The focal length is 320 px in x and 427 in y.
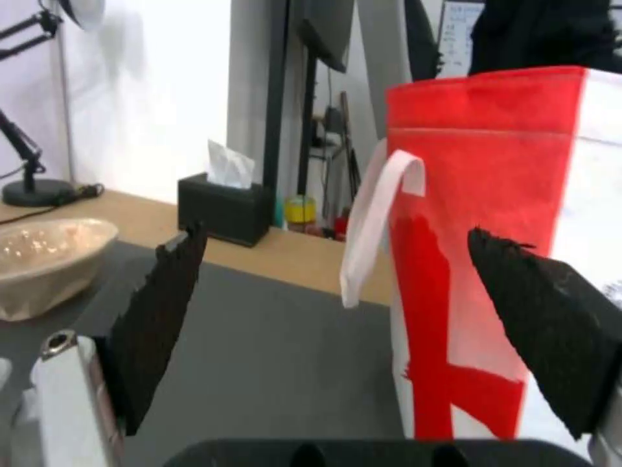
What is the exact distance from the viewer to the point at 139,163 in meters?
0.955

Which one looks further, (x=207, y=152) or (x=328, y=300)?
(x=207, y=152)

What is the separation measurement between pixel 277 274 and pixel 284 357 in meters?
0.220

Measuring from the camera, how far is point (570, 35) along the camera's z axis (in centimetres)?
84.5

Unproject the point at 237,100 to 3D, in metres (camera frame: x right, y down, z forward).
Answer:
(-0.211, -0.288, 0.914)

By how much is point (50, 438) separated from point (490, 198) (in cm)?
20.7

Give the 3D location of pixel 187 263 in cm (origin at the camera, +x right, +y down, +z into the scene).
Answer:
(-4.1, 0.7, 10.4)

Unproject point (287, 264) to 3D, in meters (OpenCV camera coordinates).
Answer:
(-0.049, 0.052, 0.694)

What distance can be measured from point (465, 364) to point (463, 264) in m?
0.049

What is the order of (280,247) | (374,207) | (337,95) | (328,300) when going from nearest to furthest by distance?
(374,207)
(328,300)
(280,247)
(337,95)

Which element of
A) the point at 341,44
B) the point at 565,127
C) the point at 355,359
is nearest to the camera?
the point at 565,127

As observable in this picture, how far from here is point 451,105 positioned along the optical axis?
20.5 cm

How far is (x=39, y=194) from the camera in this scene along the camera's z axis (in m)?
0.794

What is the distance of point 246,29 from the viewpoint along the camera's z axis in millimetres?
903

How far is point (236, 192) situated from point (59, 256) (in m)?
0.346

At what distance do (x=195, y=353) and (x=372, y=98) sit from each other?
6.312ft

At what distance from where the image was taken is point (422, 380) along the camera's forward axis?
23.9 centimetres

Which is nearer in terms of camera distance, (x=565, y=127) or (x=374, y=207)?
(x=565, y=127)

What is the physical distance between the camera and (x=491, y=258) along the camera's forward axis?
108mm

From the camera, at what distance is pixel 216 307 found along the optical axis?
524mm

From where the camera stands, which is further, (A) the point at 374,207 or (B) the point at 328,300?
(B) the point at 328,300

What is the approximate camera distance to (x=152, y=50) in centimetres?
87.9

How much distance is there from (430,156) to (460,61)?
2.780 metres
